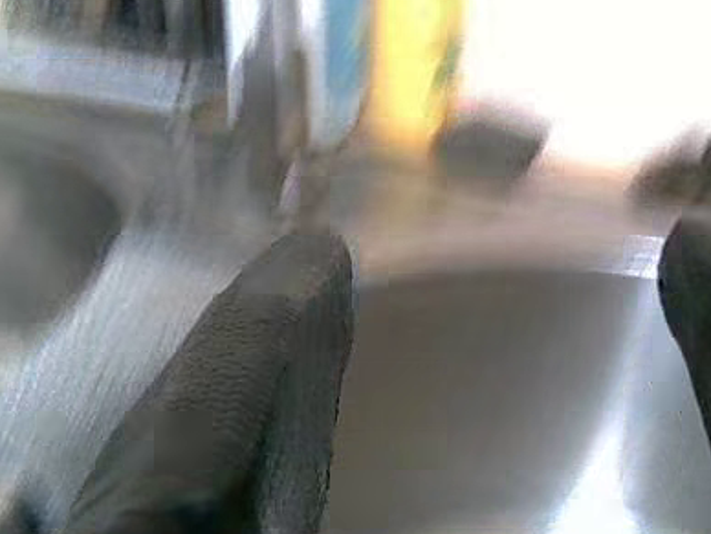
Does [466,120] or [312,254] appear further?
[466,120]

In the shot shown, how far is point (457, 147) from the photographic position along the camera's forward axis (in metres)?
0.373

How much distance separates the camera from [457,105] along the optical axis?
15.47 inches

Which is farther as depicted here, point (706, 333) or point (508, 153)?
point (508, 153)

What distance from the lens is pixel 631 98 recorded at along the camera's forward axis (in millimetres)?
369

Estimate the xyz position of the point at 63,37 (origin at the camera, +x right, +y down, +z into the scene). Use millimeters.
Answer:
(-157, -124, 411)

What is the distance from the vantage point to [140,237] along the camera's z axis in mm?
287

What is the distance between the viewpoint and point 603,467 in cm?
33.5

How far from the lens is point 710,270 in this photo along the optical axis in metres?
0.080

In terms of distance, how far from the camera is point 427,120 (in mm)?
382

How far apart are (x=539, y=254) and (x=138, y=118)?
222 mm

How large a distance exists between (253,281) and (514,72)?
1.103 ft

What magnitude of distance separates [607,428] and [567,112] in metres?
0.165

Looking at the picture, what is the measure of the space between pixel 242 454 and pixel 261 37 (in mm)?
276

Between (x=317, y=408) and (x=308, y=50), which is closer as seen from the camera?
(x=317, y=408)

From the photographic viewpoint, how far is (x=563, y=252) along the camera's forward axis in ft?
1.008

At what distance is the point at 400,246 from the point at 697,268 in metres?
0.220

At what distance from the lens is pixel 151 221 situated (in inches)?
11.88

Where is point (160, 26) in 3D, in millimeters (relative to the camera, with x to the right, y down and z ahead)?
(-102, -127, 394)

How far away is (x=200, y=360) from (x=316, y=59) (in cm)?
30.6

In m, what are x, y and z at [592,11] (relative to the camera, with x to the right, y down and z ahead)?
(0.121, -0.130, 0.357)
